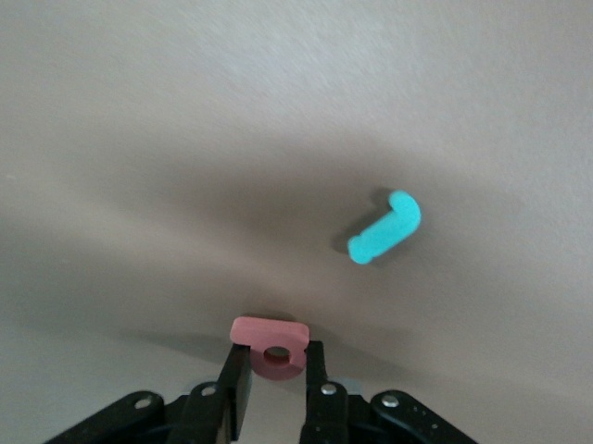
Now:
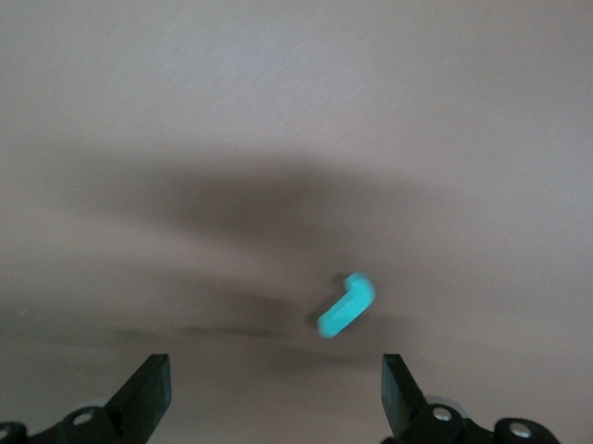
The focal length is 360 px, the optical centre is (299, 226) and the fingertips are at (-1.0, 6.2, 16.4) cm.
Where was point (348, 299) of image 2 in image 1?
[391, 217]
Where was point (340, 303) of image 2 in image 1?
[379, 223]
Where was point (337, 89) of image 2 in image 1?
out of view
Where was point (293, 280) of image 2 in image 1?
[324, 185]
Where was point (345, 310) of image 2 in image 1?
[383, 231]
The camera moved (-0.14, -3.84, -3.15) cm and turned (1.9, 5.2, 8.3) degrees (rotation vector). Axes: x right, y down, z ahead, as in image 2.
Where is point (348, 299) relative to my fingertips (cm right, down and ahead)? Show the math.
Same point in image 1: (391, 217)
Lens distortion: small
With the camera's turn undone = (391, 217) rotated by (-1.9, -5.2, -8.3) degrees = (356, 218)
Disparity in y = 218 − 299 = -81 px
Pixels from centre = 218 − 226 = -8 px
Depth = (focal length × move down − pixels from centre × move ahead) ÷ disparity = (360 × (-3.84) − (-8) × (-3.15)) ÷ (-81) = (-1382.4 − 25.2) ÷ (-81) = -1407.6 ÷ (-81) = 17.4 cm
Right of the camera = (x − centre x) × depth ÷ focal length = (348 − 299) × 17.4 ÷ 360 = 2.4 cm
Down from the camera = (y − centre y) × depth ÷ focal length = (299 − 226) × 17.4 ÷ 360 = 3.5 cm
Offset = (right, down, depth) − fingertips = (2.4, 3.5, 17.4) − (-1.0, 6.2, 16.4) = (3.4, -2.7, 1.0) cm
Between the fingers? no
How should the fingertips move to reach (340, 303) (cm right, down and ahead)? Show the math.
Same point in image 1: (379, 223)
Lens distortion: small
With the camera's turn undone = (379, 223) rotated by (-1.9, -5.2, -8.3) degrees = (345, 226)
Disparity in y = 226 − 303 = -77 px
Pixels from centre = 226 − 226 = 0 px
Depth = (focal length × move down − pixels from centre × move ahead) ÷ disparity = (360 × (-3.84) − 0 × (-3.15)) ÷ (-77) = (-1382.4 − 0) ÷ (-77) = -1382.4 ÷ (-77) = 18.0 cm
Right of the camera = (x − centre x) × depth ÷ focal length = (340 − 299) × 18.0 ÷ 360 = 2.0 cm
Down from the camera = (y − centre y) × depth ÷ focal length = (303 − 226) × 18.0 ÷ 360 = 3.9 cm
Offset = (right, down, depth) − fingertips = (2.0, 3.9, 18.0) − (-1.0, 6.2, 16.4) = (3.0, -2.3, 1.6) cm
Between the fingers? no
